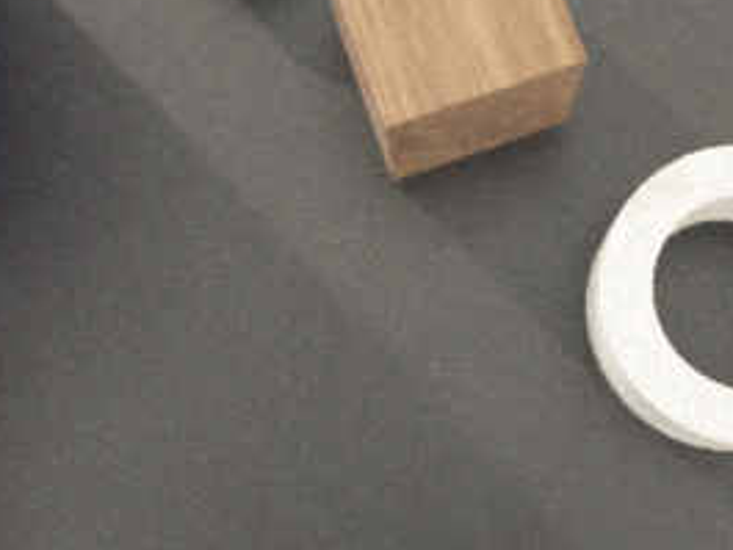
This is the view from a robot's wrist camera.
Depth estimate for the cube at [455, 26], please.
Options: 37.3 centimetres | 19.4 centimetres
19.4 centimetres
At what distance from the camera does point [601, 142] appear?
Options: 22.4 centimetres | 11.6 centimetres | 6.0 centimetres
22.4 centimetres
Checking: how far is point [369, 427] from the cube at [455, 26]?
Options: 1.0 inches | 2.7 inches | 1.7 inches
2.7 inches
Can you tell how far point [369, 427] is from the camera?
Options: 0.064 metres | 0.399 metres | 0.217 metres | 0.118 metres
0.217 metres
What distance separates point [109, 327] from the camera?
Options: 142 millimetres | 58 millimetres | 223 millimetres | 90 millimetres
223 millimetres
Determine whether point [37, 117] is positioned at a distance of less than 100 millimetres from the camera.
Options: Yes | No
No
